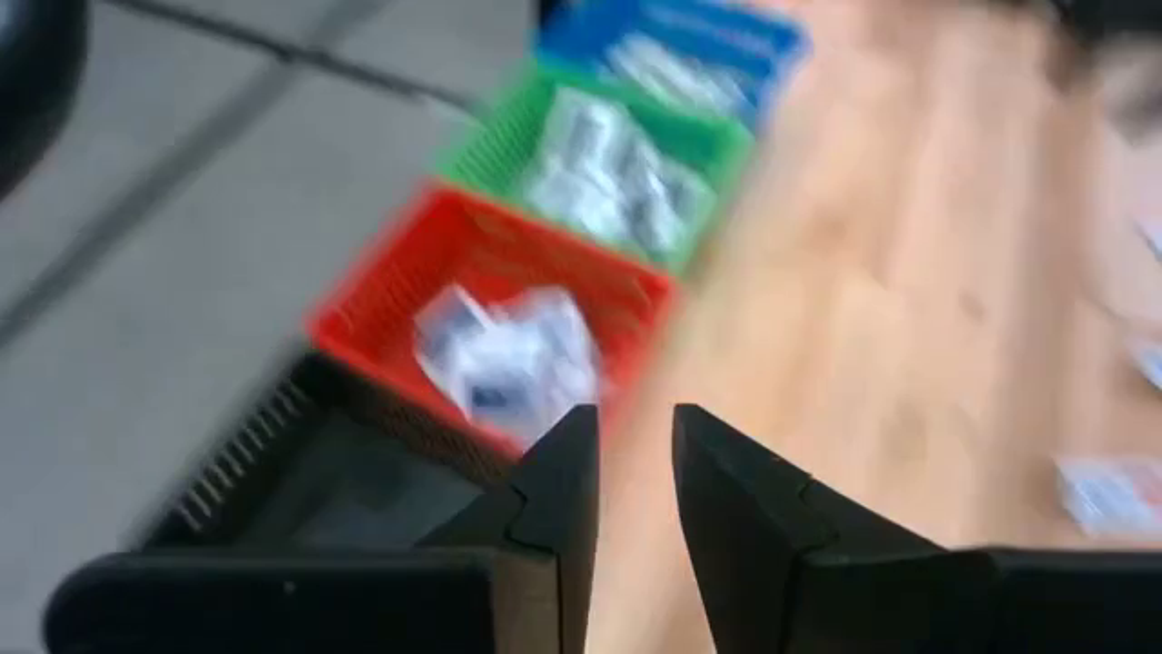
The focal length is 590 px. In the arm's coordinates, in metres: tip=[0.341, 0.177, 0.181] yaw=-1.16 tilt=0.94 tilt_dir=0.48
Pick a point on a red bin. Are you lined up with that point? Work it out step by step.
Red bin: at (485, 346)
Where the gripper would land if lowered vertically: (651, 605)
Gap right in the image ≈ -0.080 m
Gap up in the image ≈ 0.125 m
Image right, in the arm's axes = (cos(yaw), sin(yaw)) = (cos(-1.16), sin(-1.16)) = (0.399, -0.917)
Image up, in the arm's axes = (-sin(yaw), cos(yaw)) = (0.917, 0.399)
Move = gap right * image right + gap up * image up = -0.080 * (0.399, -0.917) + 0.125 * (0.917, 0.399) = (0.083, 0.123) m
Goal = tip + move = (0.341, 0.177) + (0.083, 0.123) = (0.424, 0.300) m
Length of the move = sqrt(0.083^2 + 0.123^2) = 0.148 m
Lined up (within 0.02 m)? 0.148 >= 0.02, so no
